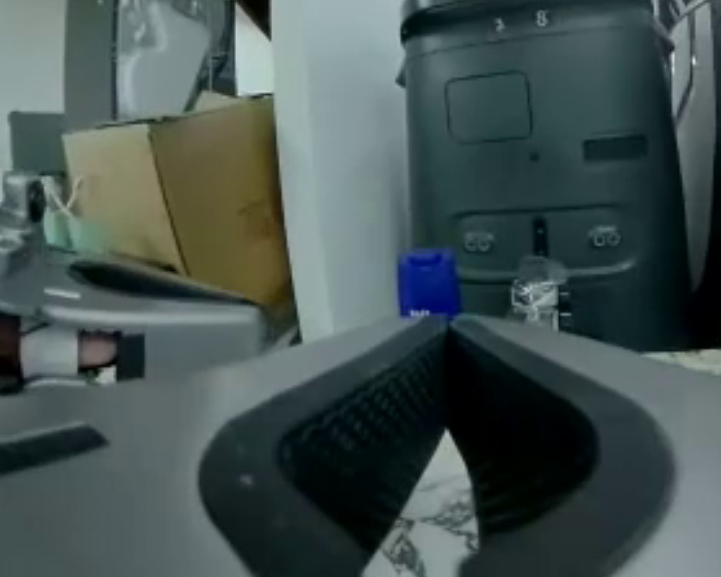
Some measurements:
Q1. need distance the spot at pixel <562, 1> to the blue bottle at <427, 285>
Reply in plain English.
A1. Taking depth into account, the spot at pixel <562, 1> and the blue bottle at <427, 285> are 558 millimeters apart.

Q2. How much further from the camera does the spot at pixel <644, 316> appear to be than the blue bottle at <427, 285>? Reply in plain English.
A2. Along the optical axis, the spot at pixel <644, 316> lies beyond the blue bottle at <427, 285> by 276 millimeters.

Q3. At what distance from the camera does the spot at pixel <107, 9> appear? Reply in plain English.
A3. The z-distance from the camera to the spot at pixel <107, 9> is 1076 millimeters.

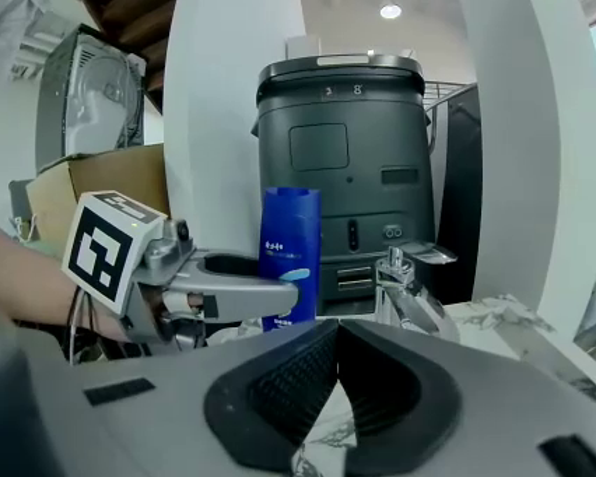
Q4. need distance the bottle at <288, 242> to the spot at pixel <509, 84>
Reply in plain English.
A4. Taking depth into account, the bottle at <288, 242> and the spot at pixel <509, 84> are 528 millimeters apart.

Q5. At what distance from the camera does the spot at pixel <242, 280> appear? Reply in plain English.
A5. The z-distance from the camera to the spot at pixel <242, 280> is 170 millimeters.

